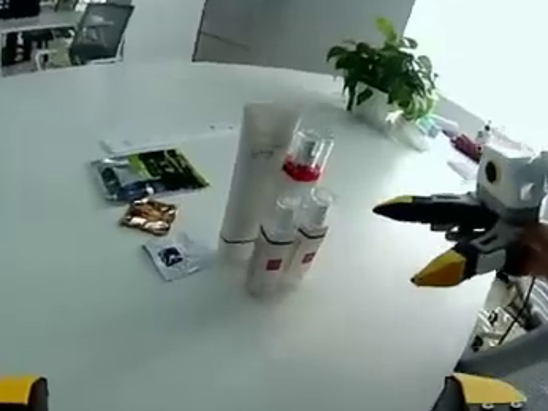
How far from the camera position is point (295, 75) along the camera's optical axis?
145.0 centimetres

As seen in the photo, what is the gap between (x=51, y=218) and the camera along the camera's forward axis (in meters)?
0.347

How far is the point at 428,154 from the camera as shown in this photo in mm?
1066

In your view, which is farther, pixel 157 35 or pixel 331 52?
pixel 157 35

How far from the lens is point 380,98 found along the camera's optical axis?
3.329 feet

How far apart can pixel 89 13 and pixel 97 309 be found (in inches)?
88.52

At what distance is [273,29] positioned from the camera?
2983mm

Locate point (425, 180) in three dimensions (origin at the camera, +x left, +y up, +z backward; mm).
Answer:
(-404, 70, -827)

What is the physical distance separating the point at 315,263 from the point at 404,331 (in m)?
0.146

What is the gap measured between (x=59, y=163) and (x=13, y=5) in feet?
12.004

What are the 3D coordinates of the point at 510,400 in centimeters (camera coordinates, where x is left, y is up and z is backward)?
(-8.0, -6.1, -7.4)

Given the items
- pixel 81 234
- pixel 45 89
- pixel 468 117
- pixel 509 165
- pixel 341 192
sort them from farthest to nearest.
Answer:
pixel 468 117 → pixel 45 89 → pixel 341 192 → pixel 81 234 → pixel 509 165

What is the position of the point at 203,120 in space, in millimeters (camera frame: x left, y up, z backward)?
(151, 186, -701)

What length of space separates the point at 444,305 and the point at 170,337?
15.01 inches

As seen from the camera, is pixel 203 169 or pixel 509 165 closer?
pixel 509 165

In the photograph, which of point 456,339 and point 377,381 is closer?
point 377,381

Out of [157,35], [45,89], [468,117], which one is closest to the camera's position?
[45,89]

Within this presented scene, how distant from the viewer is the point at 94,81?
0.772 metres

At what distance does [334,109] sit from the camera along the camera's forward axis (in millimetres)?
1118

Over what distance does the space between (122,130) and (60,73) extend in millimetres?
473

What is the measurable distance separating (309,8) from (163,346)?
3114 mm

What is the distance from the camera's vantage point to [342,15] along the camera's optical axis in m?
2.490

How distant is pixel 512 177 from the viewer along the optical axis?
26.1 cm
